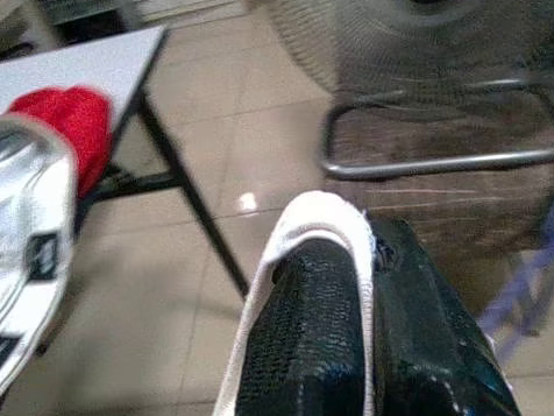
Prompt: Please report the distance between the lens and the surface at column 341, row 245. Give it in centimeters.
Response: 7.8 centimeters

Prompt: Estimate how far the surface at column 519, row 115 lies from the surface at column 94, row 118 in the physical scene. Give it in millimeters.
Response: 713 millimeters

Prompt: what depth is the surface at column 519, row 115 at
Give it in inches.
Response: 32.6 inches

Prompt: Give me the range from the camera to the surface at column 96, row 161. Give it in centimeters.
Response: 46.1 centimeters

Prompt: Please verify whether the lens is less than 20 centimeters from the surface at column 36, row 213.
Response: nope

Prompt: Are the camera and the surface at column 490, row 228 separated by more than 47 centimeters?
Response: yep

